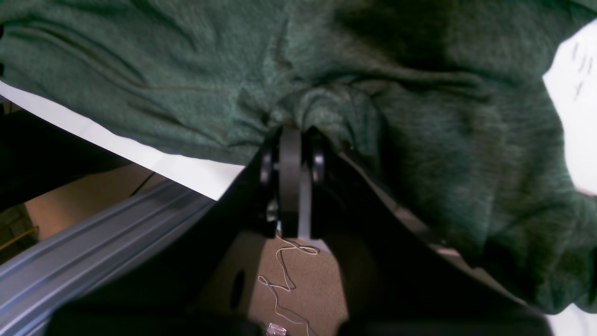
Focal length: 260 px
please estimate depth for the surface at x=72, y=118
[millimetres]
Roughly 217 millimetres.
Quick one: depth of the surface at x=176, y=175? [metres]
Maybe 0.189 metres.
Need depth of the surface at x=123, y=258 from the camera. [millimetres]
Looks like 216 millimetres.
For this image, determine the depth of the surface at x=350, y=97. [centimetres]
Its depth is about 10.8 centimetres.
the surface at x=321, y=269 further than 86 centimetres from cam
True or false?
True.
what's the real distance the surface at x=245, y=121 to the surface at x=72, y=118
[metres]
Around 0.188 metres, point to point.
